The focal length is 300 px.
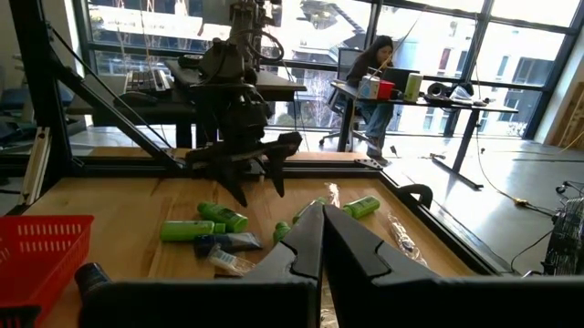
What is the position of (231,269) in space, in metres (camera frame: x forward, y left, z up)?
(0.414, 0.094, -0.150)

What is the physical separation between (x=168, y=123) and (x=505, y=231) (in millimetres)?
2464

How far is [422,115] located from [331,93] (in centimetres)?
136.5

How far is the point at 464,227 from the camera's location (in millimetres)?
2233

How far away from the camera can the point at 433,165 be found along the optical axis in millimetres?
3401

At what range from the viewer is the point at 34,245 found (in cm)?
40.0

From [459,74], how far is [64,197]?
4389mm

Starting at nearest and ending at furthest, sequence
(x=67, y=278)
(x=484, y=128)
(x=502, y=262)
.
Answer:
(x=67, y=278)
(x=502, y=262)
(x=484, y=128)

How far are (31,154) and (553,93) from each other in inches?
234.09

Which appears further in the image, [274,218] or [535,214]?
[535,214]

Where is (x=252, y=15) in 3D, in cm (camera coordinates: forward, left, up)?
(46.9, 7.4, 23.7)

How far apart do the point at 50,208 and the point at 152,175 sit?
18.8 cm

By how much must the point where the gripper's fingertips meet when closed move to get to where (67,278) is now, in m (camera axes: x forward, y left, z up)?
(0.249, 0.295, -0.124)

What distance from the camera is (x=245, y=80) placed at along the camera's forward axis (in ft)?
1.575

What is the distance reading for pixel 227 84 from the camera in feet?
1.397

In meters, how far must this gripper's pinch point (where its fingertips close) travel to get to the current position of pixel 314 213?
0.016

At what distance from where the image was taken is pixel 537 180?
329.1 cm

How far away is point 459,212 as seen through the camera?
96.22 inches

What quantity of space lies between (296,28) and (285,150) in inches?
128.41

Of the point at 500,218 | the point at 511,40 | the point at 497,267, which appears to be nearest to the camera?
the point at 497,267

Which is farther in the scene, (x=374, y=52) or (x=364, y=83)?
(x=374, y=52)

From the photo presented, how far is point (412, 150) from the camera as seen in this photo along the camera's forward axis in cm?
366.3

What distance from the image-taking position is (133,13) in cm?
303.2

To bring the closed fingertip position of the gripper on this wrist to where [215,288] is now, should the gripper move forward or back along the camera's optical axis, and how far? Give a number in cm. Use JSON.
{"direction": "back", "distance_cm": 7.5}

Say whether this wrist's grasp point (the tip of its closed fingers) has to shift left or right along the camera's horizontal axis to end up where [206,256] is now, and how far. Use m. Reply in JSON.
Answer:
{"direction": "left", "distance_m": 0.147}

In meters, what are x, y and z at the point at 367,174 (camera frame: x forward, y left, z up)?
(0.776, -0.181, -0.030)

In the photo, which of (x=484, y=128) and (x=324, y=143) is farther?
(x=484, y=128)
